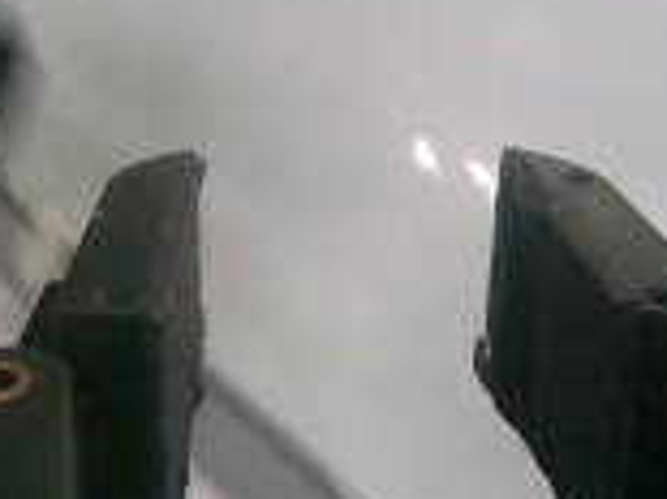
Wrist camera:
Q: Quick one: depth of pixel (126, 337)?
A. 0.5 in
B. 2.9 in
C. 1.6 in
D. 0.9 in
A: B. 2.9 in
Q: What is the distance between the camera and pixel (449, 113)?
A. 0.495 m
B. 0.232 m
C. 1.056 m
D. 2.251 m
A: B. 0.232 m
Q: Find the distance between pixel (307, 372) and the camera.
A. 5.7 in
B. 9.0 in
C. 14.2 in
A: B. 9.0 in
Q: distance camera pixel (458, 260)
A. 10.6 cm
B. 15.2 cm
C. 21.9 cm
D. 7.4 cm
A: C. 21.9 cm
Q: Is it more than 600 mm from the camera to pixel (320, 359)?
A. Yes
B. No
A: B. No
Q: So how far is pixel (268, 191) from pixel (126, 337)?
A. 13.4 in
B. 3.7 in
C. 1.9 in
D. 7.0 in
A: D. 7.0 in
